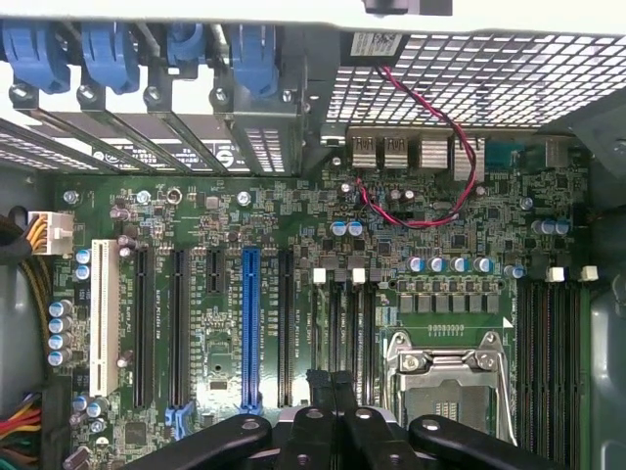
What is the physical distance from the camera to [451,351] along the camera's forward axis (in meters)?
0.23

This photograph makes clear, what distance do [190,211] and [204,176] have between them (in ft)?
0.07

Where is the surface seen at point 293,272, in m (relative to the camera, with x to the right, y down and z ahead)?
(-0.011, 0.019, 0.222)

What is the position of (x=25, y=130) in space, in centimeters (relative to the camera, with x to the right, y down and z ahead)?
(-10.6, -4.0, 14.1)

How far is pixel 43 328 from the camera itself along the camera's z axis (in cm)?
21.8

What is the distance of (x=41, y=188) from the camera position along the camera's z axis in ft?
0.72

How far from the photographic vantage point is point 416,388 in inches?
8.90

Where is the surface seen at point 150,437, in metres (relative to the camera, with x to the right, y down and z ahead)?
(-0.094, 0.115, 0.222)

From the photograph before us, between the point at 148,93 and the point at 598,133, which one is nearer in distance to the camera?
the point at 148,93

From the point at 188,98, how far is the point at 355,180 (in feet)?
0.42

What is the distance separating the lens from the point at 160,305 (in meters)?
0.22

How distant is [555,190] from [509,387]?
0.12 metres

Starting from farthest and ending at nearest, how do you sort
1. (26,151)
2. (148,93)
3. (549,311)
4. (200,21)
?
(549,311), (26,151), (148,93), (200,21)

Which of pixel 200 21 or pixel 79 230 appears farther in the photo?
pixel 79 230

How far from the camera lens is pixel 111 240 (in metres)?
0.21

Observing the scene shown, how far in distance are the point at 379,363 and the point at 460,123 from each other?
0.460 feet

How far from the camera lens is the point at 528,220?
23.4 cm

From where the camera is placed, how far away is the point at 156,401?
22.3 cm

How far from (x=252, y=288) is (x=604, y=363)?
0.21 meters

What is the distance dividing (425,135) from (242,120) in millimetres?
115

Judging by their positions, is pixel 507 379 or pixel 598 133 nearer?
pixel 598 133

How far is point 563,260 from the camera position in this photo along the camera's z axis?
0.23 meters

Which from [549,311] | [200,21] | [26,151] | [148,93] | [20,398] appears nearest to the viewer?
[200,21]
